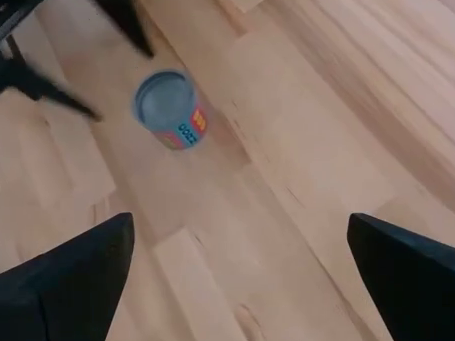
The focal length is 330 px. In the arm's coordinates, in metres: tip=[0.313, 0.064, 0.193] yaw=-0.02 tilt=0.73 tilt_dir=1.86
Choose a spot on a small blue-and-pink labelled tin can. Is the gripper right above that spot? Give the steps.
Small blue-and-pink labelled tin can: pixel (168, 108)
Spot straight below the gripper: (286, 259)
Error right in the image ≈ -0.099 m
Error up in the image ≈ 0.139 m
Image right, in the arm's axes = (cos(yaw), sin(yaw)) = (cos(-0.02), sin(-0.02)) = (1.000, -0.020)
Image up, in the arm's axes = (-sin(yaw), cos(yaw)) = (0.020, 1.000)
Move = error right × image right + error up × image up = -0.099 × (1.000, -0.020) + 0.139 × (0.020, 1.000) = (-0.096, 0.141) m
Goal = tip + move = (0.313, 0.064) + (-0.096, 0.141) = (0.217, 0.205) m
Distance to move = √((-0.096)² + 0.141²) = 0.171 m
Lined up (within 0.02 m)? 0.171 ≥ 0.02, so no
